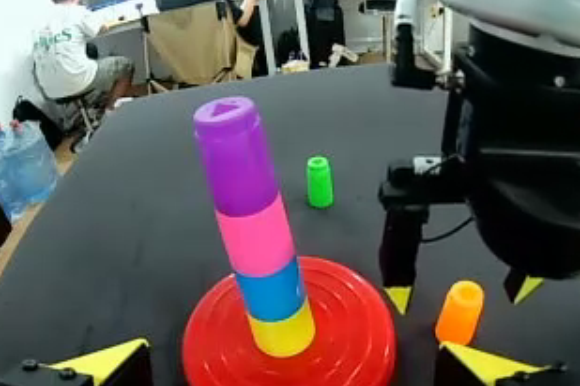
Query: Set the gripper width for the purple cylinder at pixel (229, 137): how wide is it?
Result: roughly 3.1 cm
